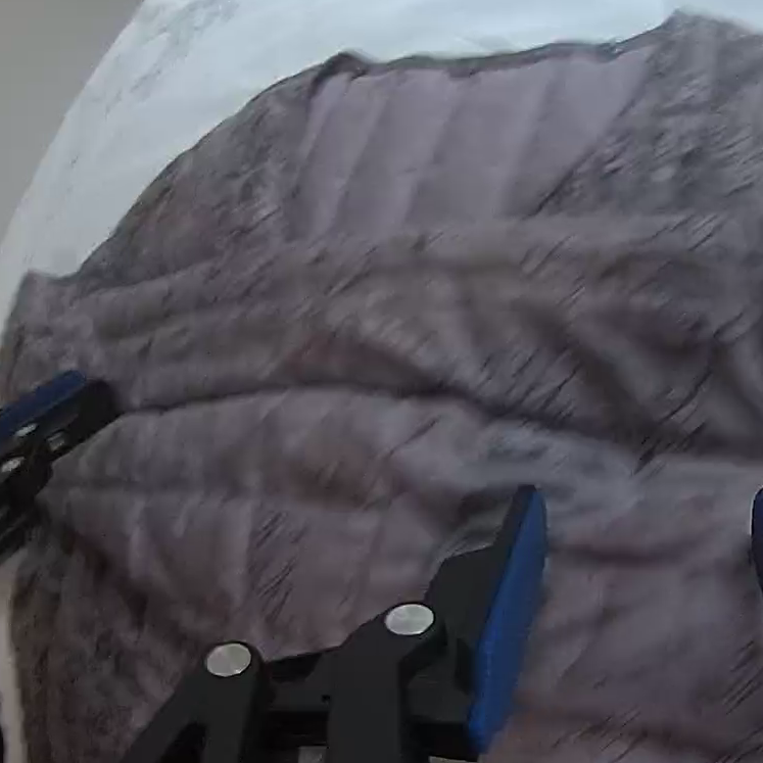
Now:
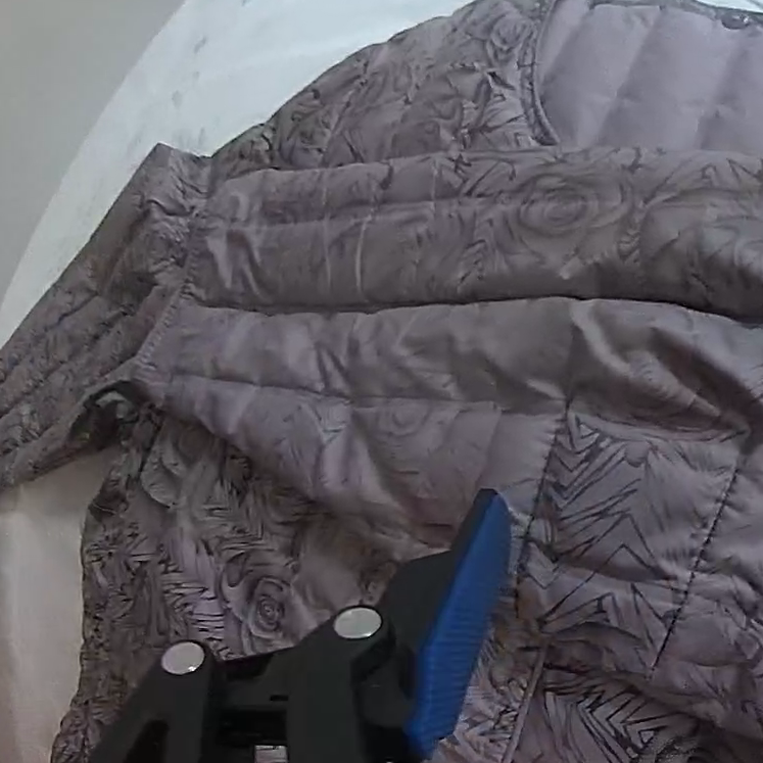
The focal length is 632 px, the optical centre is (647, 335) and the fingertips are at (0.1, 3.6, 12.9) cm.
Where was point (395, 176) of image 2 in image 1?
[174, 290]
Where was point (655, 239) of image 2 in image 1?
[325, 332]
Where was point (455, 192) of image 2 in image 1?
[206, 303]
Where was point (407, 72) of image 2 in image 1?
[195, 181]
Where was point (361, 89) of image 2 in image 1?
[169, 201]
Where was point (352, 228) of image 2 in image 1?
[149, 342]
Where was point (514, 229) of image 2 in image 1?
[238, 335]
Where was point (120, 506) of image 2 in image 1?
[28, 598]
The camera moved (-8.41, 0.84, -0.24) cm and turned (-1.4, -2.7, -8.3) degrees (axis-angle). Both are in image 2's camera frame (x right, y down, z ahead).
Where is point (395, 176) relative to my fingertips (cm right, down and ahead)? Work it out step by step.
Same point in image 1: (174, 290)
Lens distortion: too large to triangulate
Estimated depth ≈ 20.5 cm
Right of the camera ≈ -8.9 cm
Down from the camera ≈ -5.6 cm
Offset = (right, down, depth) - fingertips = (-8.9, -5.6, 20.5) - (0.1, 3.6, 12.9) = (-9.0, -9.2, 7.6) cm
If I closed now, would that point be between the fingertips? no
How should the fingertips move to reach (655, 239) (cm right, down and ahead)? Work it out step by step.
Same point in image 1: (325, 332)
Lens distortion: too large to triangulate
Estimated depth ≈ 16.8 cm
Right of the camera = (x - centre x) · depth / focal length = (655 - 647) · 16.8 / 632 = 0.2 cm
Down from the camera = (y - centre y) · depth / focal length = (239 - 335) · 16.8 / 632 = -2.6 cm
Offset = (right, down, depth) - fingertips = (0.2, -2.6, 16.8) - (0.1, 3.6, 12.9) = (0.1, -6.2, 3.9) cm
If I closed now, would that point be between the fingertips? no
